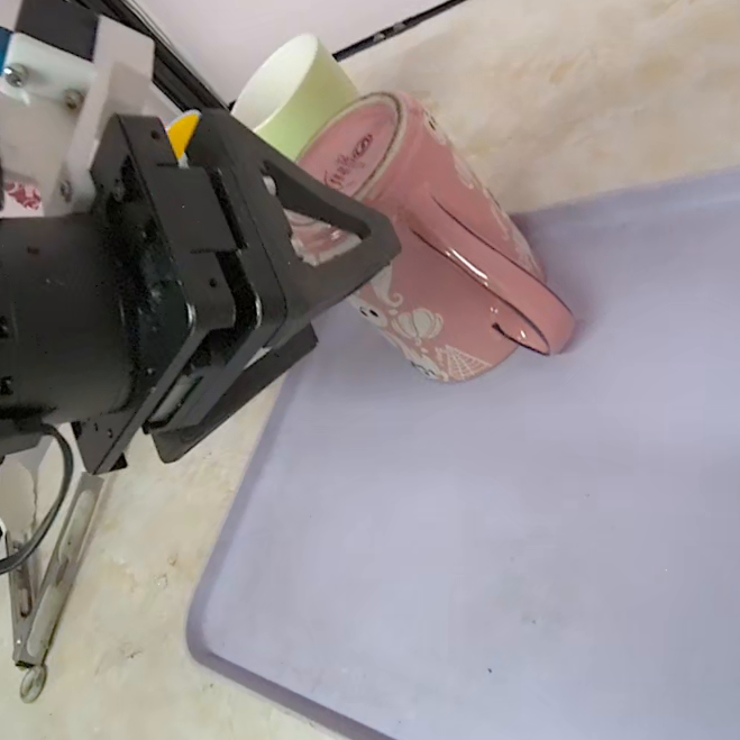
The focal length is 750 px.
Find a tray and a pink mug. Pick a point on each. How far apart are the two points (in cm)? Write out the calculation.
Tray: at (632, 574), depth ~ 29.3 cm
Pink mug: at (460, 302), depth ~ 36.0 cm
Difference across the image ~ 12.2 cm
Depth difference = 36.0 - 29.3 = 6.7 cm
Distance = sqrt(difference across the image**2 + depth difference**2) = sqrt(12.2**2 + 6.7**2) = 13.9 cm
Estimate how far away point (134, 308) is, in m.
0.22
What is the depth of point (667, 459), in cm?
30.6
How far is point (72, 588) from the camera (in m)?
0.59
